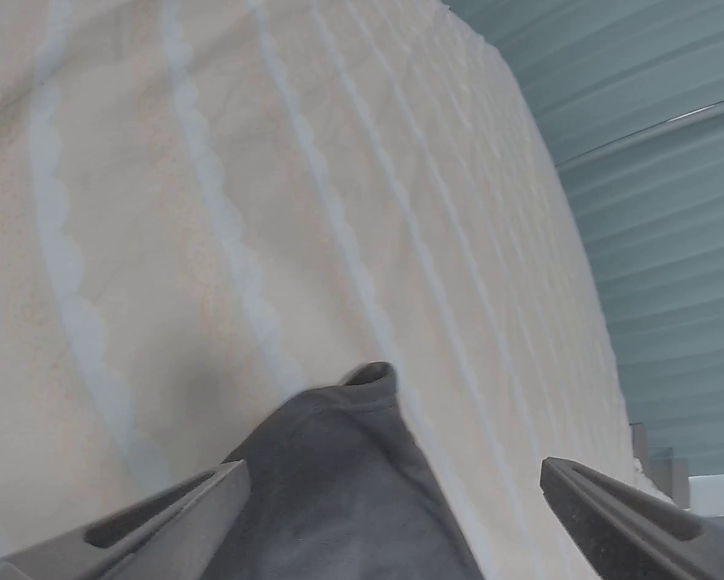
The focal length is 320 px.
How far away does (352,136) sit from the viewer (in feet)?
0.783

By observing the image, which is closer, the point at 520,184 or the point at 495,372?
the point at 495,372

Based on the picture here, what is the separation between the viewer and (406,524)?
16.9 centimetres

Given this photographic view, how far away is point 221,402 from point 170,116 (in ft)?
0.486

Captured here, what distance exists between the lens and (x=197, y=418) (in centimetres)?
12.3

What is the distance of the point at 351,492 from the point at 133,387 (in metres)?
0.117

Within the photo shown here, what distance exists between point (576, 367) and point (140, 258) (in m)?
0.636

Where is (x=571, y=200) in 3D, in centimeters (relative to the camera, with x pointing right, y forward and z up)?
(84.0, 111.7, 37.8)

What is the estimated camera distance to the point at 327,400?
15.6cm

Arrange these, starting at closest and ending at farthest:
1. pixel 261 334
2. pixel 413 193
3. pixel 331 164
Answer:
pixel 261 334
pixel 331 164
pixel 413 193

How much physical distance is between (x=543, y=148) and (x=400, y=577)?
3.340ft

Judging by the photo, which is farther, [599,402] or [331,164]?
[599,402]

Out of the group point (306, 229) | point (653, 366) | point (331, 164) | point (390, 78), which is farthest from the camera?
point (653, 366)

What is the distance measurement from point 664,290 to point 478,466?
131.6 cm

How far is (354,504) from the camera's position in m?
0.149

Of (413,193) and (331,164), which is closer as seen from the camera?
(331,164)

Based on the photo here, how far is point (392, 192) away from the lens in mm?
253

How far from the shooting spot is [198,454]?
0.119m

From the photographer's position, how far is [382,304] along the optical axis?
21.4 centimetres

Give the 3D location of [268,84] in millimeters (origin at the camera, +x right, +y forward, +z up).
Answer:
(-66, 196, 140)

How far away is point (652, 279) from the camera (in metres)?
0.967

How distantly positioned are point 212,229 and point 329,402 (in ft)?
0.341

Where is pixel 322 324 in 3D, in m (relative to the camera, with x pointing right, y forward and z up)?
(-0.023, 0.178, -0.019)
